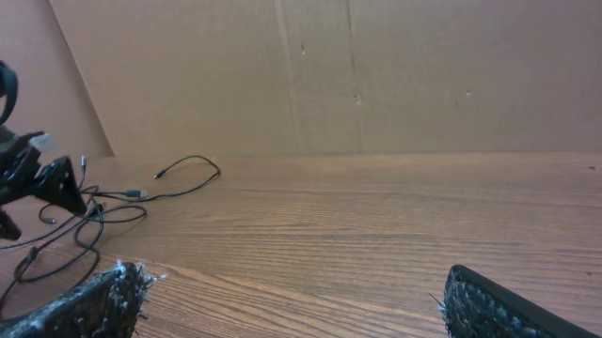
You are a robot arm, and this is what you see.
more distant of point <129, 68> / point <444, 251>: point <129, 68>
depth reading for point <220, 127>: 77cm
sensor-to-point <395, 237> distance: 39cm
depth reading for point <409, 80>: 55cm
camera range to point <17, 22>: 82cm
